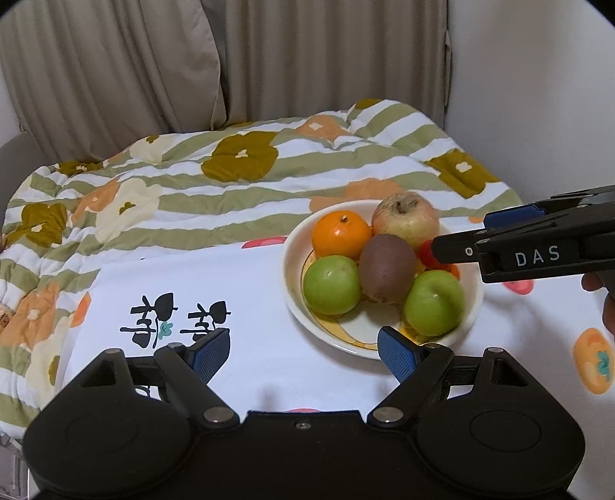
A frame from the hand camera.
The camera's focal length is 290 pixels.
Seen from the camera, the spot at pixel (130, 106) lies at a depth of 94.7 centimeters.
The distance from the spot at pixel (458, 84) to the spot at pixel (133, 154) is 149.4 centimeters.
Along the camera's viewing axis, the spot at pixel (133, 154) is 103.6 centimeters out.
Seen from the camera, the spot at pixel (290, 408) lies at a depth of 20.7 centimeters.
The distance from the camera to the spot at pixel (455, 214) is 61.6 centimeters.
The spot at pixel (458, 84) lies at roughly 95.5 centimeters from the camera.
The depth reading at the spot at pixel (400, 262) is 21.9 centimeters.
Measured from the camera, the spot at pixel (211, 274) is 31.3 centimeters away.
